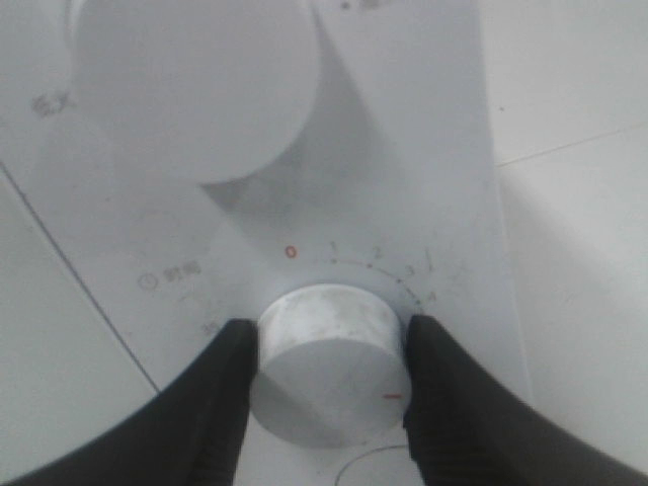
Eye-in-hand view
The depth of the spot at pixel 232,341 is 10.2 centimetres.
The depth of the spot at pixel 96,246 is 10.9 centimetres.
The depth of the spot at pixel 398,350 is 10.6 centimetres.
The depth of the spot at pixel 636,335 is 23.0 centimetres.
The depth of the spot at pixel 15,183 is 10.3 centimetres.
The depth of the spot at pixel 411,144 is 10.0 centimetres.
